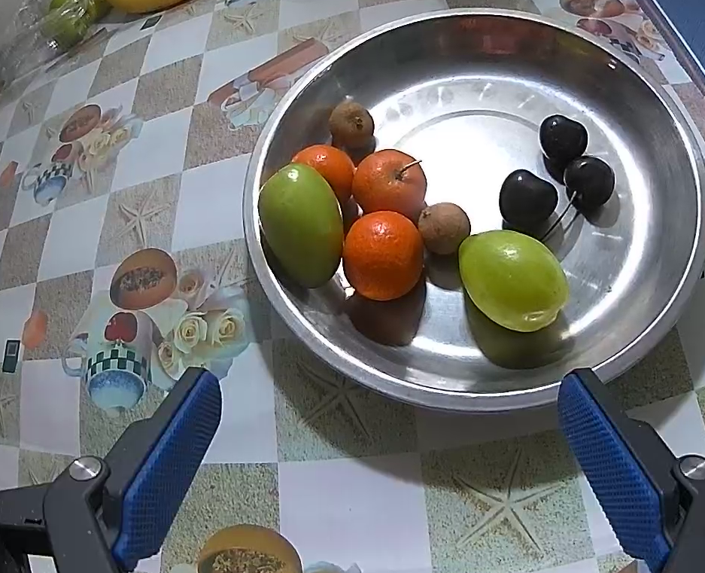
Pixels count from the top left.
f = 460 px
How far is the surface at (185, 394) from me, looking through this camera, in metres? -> Roughly 0.098 m.
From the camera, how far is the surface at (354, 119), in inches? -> Roughly 9.4 in.
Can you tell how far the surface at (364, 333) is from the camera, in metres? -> Roughly 0.209 m.
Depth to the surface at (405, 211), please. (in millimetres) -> Roughly 212 mm.
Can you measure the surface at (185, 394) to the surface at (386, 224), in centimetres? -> Roughly 12.2 cm.
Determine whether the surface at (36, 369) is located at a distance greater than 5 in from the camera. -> Yes.
